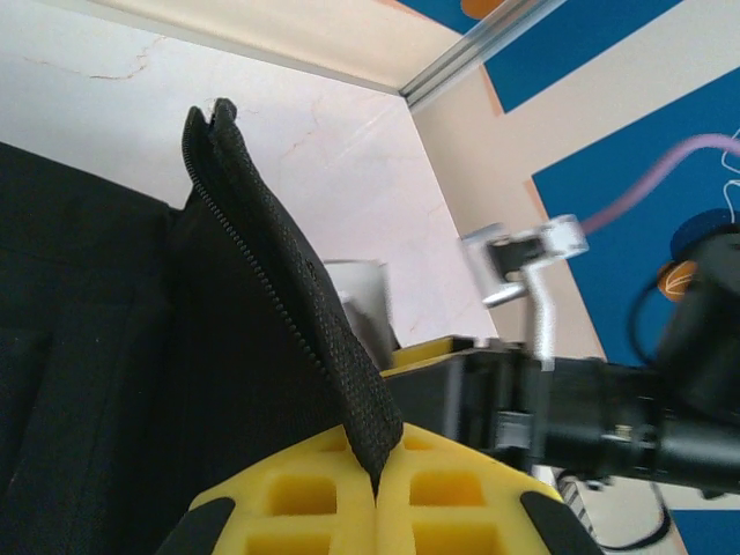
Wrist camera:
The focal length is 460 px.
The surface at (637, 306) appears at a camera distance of 0.658 meters.
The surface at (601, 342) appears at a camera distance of 0.695 meters.
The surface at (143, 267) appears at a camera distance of 0.350 meters.
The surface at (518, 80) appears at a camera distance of 0.728 meters.
